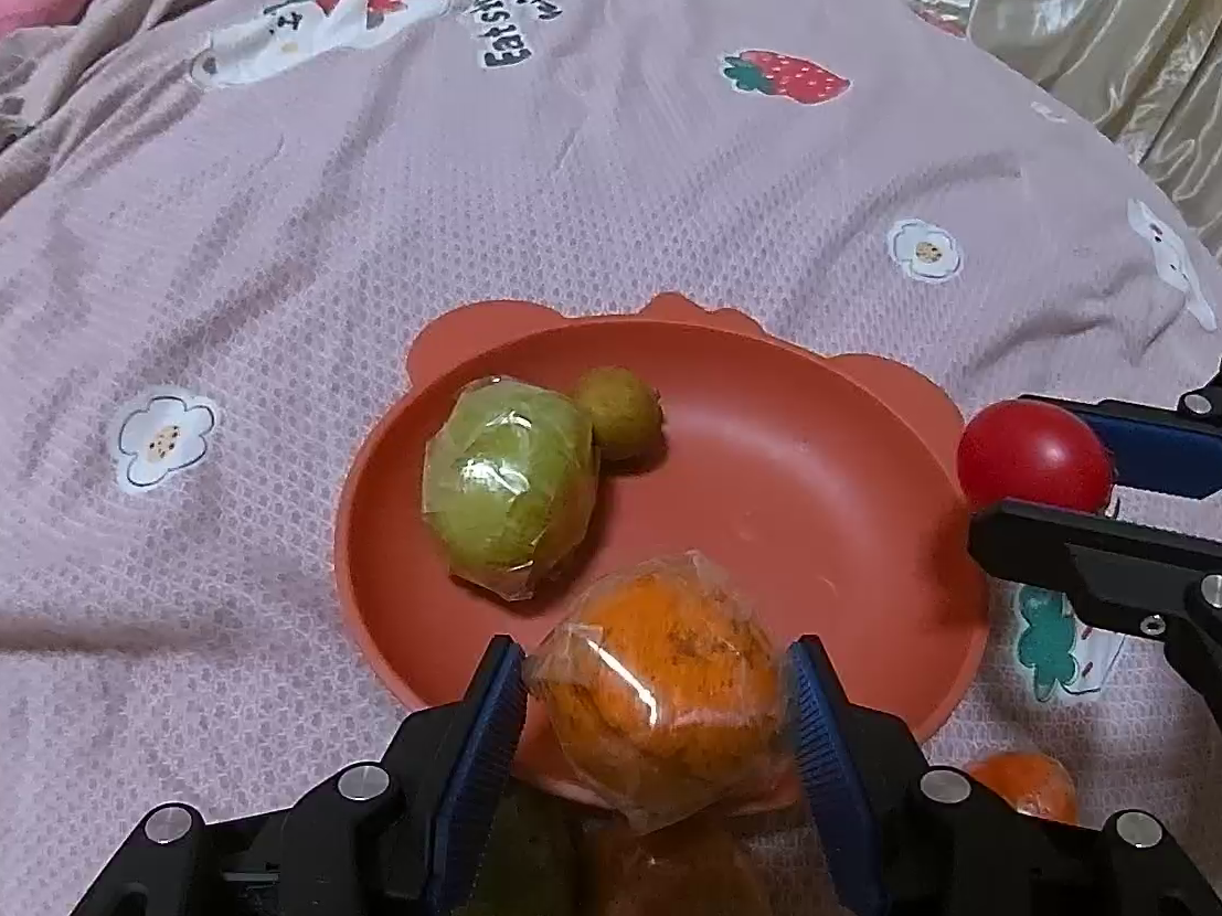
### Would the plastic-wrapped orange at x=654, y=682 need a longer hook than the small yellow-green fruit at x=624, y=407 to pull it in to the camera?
no

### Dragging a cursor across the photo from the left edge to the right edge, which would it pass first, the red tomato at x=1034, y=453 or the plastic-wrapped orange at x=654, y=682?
the plastic-wrapped orange

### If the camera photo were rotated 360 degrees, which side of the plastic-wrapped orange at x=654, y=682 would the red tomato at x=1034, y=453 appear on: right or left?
right

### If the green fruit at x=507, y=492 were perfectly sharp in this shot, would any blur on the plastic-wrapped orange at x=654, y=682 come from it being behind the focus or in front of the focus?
in front of the focus

